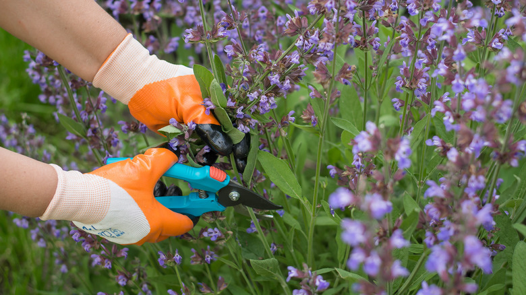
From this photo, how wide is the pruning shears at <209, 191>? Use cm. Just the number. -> 5.5
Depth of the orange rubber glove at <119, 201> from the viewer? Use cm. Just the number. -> 66.7
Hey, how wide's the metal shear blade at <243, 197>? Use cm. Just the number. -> 1.8
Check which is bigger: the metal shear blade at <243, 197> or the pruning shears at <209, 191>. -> pruning shears
